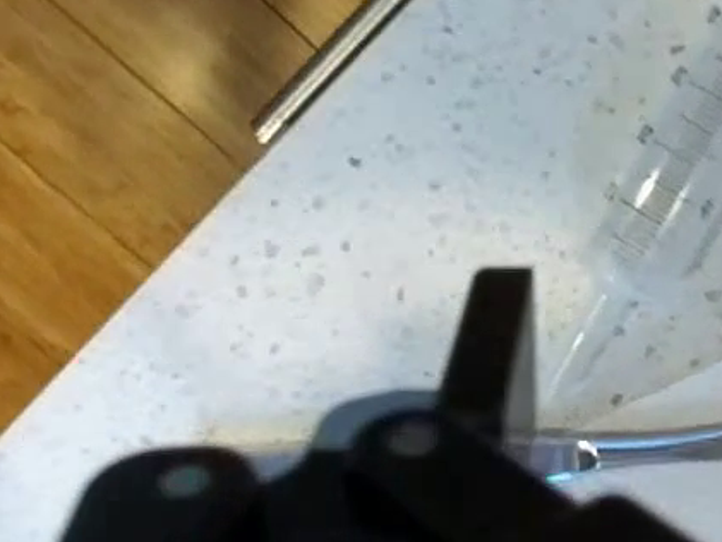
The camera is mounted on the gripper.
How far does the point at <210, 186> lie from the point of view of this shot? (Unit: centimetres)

134cm.

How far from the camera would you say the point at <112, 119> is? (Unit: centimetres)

133cm.

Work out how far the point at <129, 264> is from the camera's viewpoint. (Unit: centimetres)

137cm.

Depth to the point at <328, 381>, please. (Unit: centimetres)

36cm.

